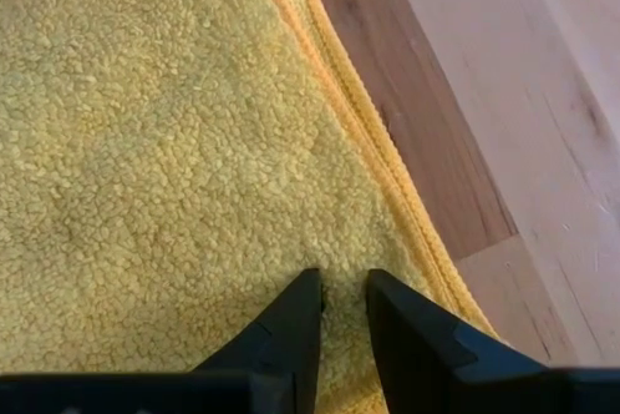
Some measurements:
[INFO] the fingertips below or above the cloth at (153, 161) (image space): below
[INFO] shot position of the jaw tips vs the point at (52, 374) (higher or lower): higher
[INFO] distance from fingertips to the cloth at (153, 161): 6.0 cm
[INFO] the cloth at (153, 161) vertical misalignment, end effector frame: up by 3.3 cm
